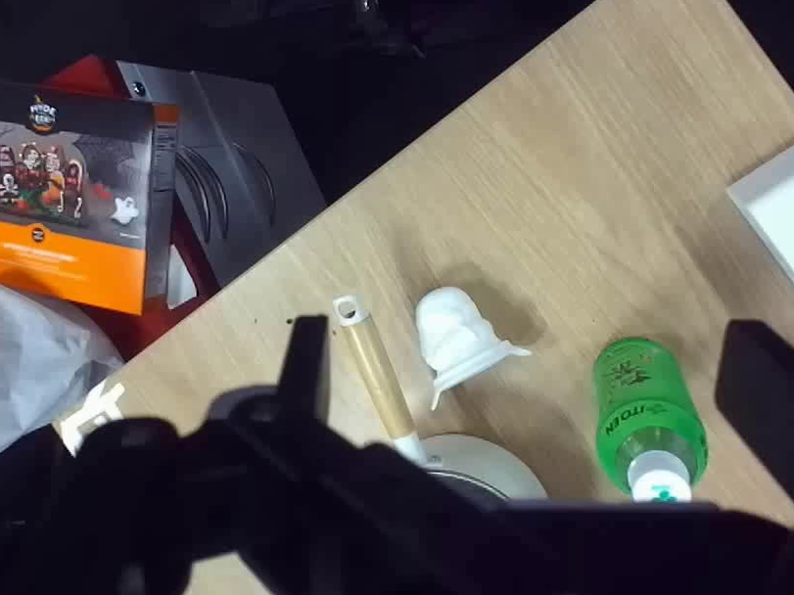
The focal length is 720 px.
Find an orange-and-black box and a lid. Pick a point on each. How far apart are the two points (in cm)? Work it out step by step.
Orange-and-black box: pixel (40, 204), depth: about 87.6 cm
Lid: pixel (658, 478), depth: about 40.1 cm
Offset in the image plane: about 60.9 cm
Depth offset = 87.6 - 40.1 = 47.5 cm
Total distance = sqrt(offset in the image plane^2 + depth offset^2) = sqrt(60.9^2 + 47.5^2) = 77.2 cm
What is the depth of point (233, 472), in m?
0.111
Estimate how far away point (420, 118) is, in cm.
136.1
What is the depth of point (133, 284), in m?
0.863
